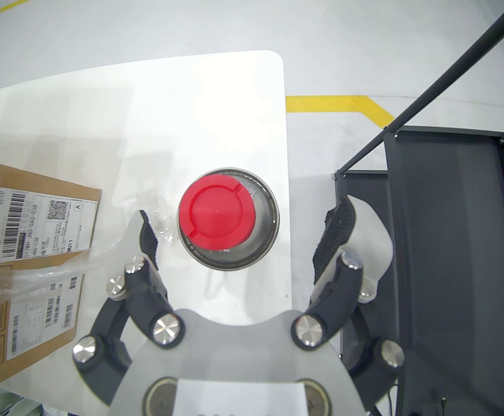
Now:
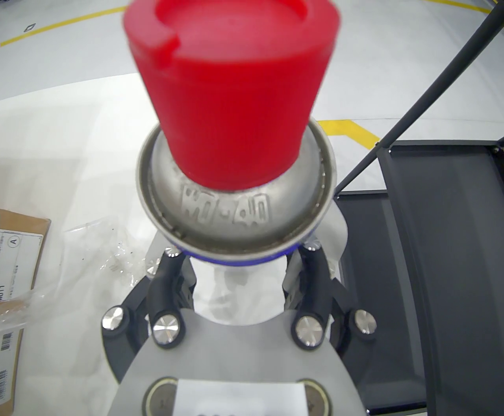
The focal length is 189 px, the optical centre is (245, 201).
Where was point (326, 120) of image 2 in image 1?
[340, 95]
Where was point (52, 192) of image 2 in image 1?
[100, 167]
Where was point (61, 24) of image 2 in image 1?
out of view
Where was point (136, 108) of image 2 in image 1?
[166, 94]
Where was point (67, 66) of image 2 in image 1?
[77, 31]
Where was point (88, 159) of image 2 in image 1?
[128, 140]
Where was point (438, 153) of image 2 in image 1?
[443, 140]
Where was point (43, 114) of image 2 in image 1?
[80, 95]
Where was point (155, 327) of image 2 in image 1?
on the gripper
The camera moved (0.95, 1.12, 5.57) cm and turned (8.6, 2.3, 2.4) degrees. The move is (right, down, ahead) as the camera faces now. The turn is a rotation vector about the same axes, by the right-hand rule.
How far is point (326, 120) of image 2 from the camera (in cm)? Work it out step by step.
Same point in image 1: (340, 95)
Lens distortion: too large to triangulate
Estimated depth ~ 103.5 cm
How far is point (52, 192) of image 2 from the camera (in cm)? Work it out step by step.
Same point in image 1: (100, 167)
Lens distortion: too large to triangulate
Estimated depth ~ 24.1 cm
